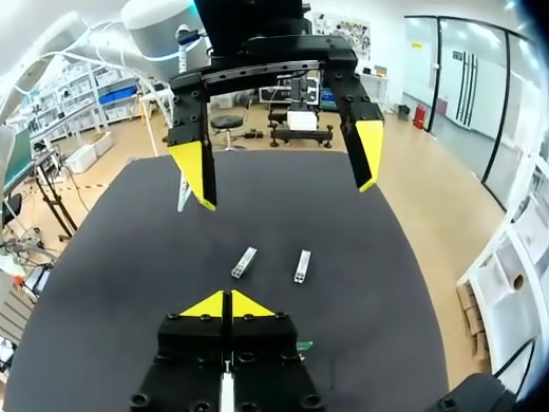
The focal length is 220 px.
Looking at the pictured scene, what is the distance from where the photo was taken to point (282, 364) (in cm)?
6.4

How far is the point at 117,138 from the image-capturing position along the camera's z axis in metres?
2.77

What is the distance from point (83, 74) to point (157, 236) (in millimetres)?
4960

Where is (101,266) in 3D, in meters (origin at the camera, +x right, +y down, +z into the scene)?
(-0.290, 0.105, 0.286)

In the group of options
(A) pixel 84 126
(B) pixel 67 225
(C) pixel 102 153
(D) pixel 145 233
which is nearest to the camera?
(D) pixel 145 233

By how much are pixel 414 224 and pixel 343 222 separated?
1478 mm

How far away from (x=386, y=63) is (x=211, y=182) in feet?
16.24

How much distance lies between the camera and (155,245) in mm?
336

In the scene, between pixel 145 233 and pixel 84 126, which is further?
pixel 84 126

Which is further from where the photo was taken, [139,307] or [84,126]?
[84,126]

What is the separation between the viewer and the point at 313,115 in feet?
7.23

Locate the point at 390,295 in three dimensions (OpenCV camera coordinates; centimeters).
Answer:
(17.8, 12.8, 28.2)

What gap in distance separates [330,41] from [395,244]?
34.4 centimetres

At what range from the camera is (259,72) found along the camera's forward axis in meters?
0.14

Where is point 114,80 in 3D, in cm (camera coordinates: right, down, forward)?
(-286.8, -245.5, 290.0)

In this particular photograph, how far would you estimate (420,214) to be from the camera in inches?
62.20

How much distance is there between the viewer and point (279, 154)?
58.3 centimetres

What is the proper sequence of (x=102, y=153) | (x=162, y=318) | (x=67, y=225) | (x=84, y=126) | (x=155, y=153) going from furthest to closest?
(x=84, y=126)
(x=102, y=153)
(x=155, y=153)
(x=67, y=225)
(x=162, y=318)

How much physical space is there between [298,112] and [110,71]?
3652 mm

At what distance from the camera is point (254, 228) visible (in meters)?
0.38

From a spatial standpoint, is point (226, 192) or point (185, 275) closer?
point (185, 275)

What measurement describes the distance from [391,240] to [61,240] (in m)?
2.11

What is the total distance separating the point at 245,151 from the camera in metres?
0.59
